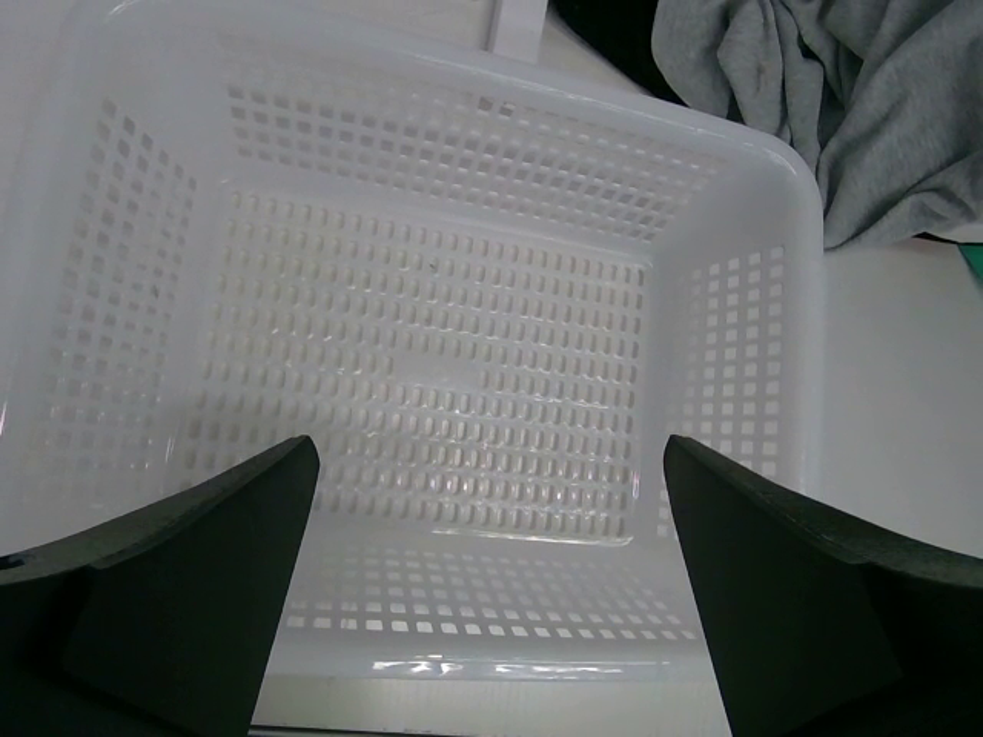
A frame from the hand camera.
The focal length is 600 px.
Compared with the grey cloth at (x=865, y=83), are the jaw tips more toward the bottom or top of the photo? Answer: Bottom
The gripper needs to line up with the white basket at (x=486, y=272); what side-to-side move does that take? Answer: Left: 0.004 metres
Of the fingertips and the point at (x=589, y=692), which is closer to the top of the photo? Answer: The fingertips
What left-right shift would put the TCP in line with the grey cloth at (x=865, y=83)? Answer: Right: 0.240 metres
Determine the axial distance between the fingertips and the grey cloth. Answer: 0.309 metres
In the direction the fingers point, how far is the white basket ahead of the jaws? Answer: 0.198 metres
